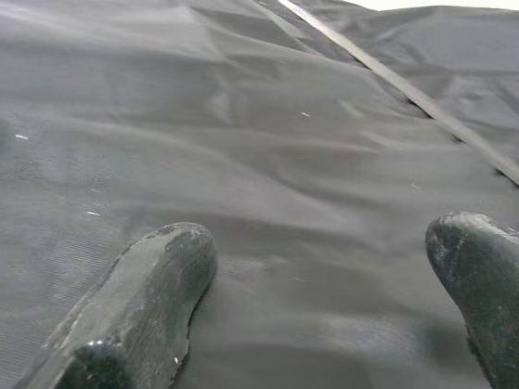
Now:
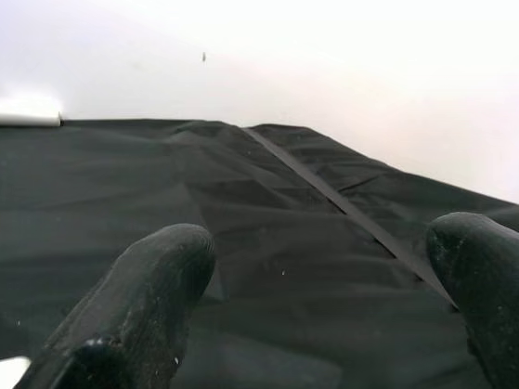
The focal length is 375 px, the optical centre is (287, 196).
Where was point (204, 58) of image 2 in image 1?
out of view
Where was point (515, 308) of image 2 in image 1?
on the gripper
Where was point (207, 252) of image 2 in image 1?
on the gripper
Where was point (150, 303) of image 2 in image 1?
on the gripper
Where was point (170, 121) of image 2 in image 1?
out of view
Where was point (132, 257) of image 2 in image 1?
on the gripper
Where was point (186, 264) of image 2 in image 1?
on the gripper
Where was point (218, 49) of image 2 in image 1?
out of view
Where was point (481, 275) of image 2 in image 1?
on the gripper
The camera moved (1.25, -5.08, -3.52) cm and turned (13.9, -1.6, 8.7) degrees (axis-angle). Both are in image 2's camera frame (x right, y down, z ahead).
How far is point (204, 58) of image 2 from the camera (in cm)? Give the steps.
Same point in image 1: out of view, so can't triangulate
Depth ≈ 59.6 cm
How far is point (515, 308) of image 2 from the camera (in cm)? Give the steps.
Same point in image 1: it moves with the camera, so can't triangulate
Depth ≈ 6.8 cm
